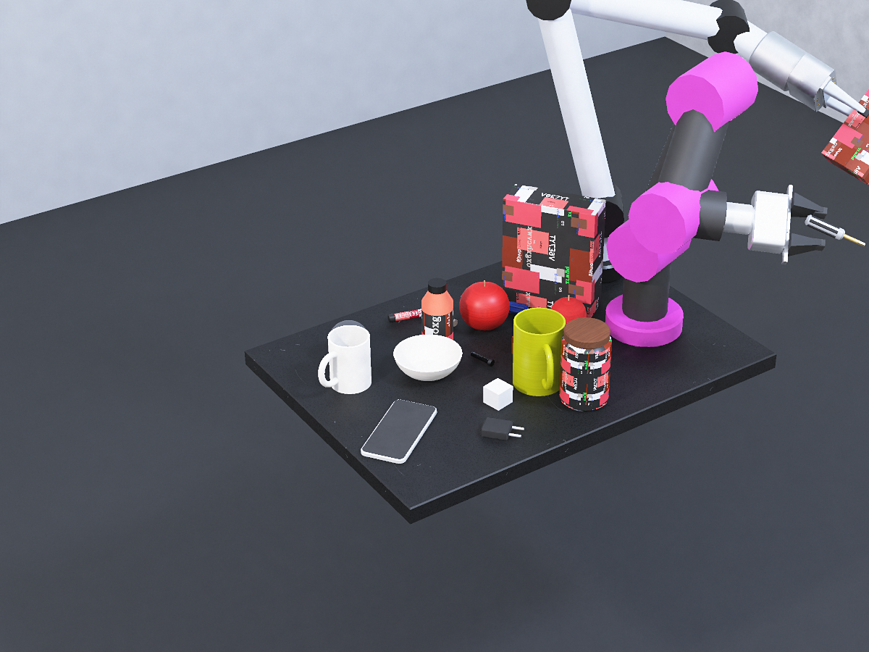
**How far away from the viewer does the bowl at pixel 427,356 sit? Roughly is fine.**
261 centimetres

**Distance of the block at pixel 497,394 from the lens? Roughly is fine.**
248 centimetres

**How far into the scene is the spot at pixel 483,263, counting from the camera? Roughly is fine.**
428 centimetres

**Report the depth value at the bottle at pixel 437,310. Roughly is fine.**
259 centimetres

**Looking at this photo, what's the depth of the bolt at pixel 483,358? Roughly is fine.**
260 centimetres

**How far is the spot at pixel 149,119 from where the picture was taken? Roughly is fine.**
461 centimetres

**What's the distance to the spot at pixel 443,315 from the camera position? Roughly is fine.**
260 centimetres

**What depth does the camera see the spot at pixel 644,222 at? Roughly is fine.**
237 centimetres

